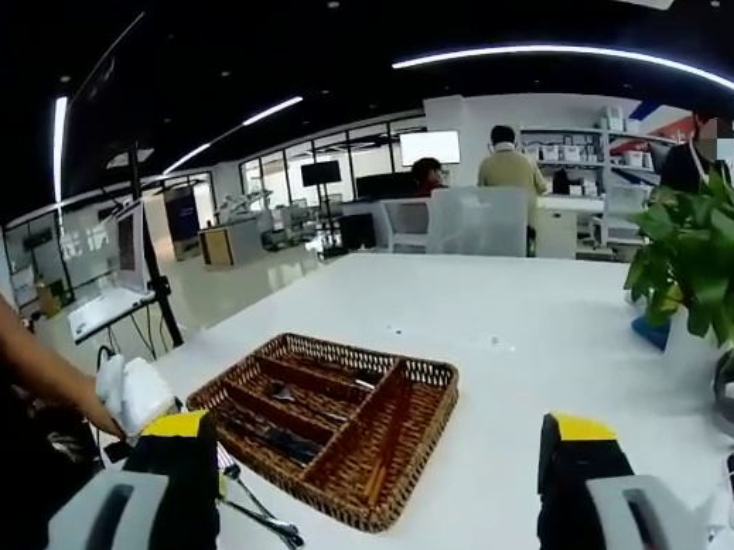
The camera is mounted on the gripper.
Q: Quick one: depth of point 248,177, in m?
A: Roughly 6.036 m from the viewpoint.
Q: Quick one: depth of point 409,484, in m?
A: Roughly 0.252 m from the viewpoint.
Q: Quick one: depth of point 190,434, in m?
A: Roughly 0.079 m from the viewpoint.
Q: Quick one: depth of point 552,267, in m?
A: Roughly 0.855 m from the viewpoint.
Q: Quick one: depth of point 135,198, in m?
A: Roughly 0.637 m from the viewpoint.
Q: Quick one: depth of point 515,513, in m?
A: Roughly 0.203 m from the viewpoint.
